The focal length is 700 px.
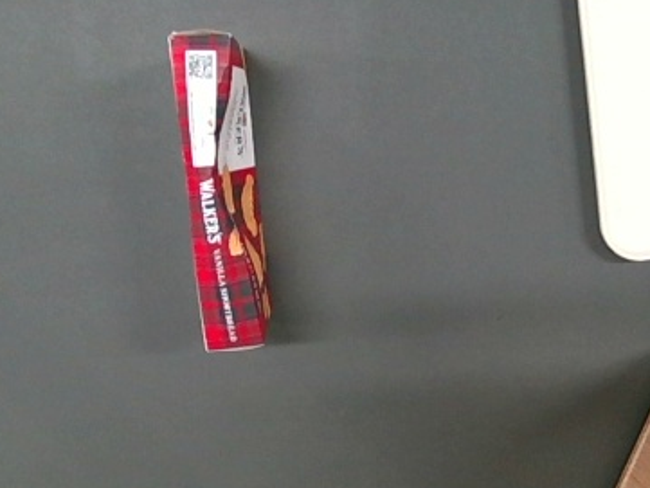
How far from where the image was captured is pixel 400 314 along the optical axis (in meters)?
0.583

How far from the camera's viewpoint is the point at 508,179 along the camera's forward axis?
569 millimetres

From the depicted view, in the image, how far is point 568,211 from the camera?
1.881ft

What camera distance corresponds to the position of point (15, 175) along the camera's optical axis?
55.8cm

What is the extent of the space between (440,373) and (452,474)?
9.5 cm

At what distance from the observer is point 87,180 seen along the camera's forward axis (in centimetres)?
56.1

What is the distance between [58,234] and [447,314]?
32.7cm

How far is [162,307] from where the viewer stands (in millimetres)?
576

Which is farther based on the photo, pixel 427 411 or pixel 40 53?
pixel 427 411

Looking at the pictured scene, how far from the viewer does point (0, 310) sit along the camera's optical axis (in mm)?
574

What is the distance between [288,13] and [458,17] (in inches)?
5.09

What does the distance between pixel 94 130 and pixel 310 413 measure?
292 millimetres

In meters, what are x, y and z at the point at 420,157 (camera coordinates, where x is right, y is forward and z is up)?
(0.075, 0.565, 0.068)

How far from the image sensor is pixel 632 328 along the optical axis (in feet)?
1.933

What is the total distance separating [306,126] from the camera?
0.559m

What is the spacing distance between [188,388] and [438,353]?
0.705 ft

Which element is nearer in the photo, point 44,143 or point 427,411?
point 44,143

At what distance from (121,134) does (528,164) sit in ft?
1.063

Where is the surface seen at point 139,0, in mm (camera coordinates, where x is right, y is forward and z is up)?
(-141, 542, 184)

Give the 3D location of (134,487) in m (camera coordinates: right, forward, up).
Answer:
(-0.169, 0.599, -0.216)

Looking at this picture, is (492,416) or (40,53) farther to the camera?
(492,416)
